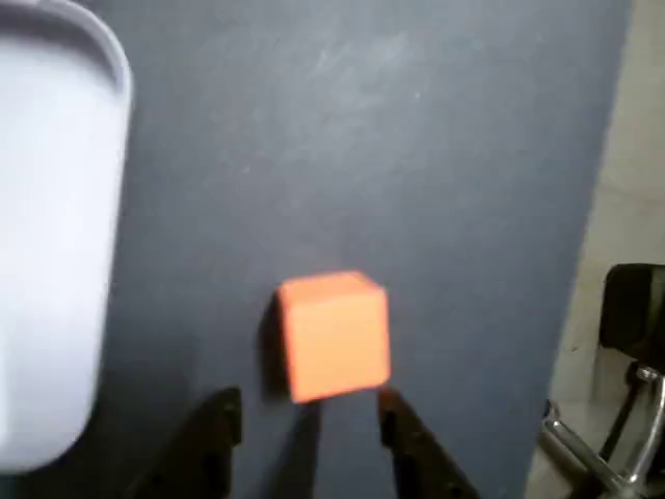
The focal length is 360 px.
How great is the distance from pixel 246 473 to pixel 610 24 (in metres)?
0.178

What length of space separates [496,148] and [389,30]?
45 millimetres

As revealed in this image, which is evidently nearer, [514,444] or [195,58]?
[195,58]

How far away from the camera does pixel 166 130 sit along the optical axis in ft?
0.283

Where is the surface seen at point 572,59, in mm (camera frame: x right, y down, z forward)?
(73, -59, 109)

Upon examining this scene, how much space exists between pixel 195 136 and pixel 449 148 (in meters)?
0.069

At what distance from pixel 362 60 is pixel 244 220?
52 millimetres

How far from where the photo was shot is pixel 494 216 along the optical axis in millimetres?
112

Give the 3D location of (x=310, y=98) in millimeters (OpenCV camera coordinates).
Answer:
(-5, -40, 93)

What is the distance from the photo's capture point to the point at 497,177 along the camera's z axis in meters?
0.110

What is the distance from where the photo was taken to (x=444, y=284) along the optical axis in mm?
112

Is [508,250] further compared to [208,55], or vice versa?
[508,250]

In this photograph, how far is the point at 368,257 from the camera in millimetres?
105

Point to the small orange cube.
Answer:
(333, 334)

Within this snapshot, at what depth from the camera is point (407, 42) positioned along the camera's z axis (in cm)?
9.6

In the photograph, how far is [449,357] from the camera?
118mm

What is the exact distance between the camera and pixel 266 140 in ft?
0.303
